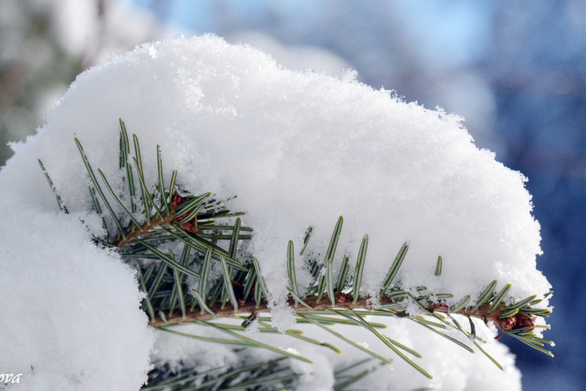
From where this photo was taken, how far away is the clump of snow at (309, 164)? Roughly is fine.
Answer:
16 cm
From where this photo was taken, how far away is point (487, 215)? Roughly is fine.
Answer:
15 cm
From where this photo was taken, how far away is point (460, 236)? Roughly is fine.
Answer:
15 cm
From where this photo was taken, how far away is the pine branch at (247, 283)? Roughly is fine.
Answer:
17 cm
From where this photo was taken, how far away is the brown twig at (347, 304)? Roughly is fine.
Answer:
17 cm
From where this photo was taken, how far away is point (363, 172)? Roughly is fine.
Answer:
16 cm
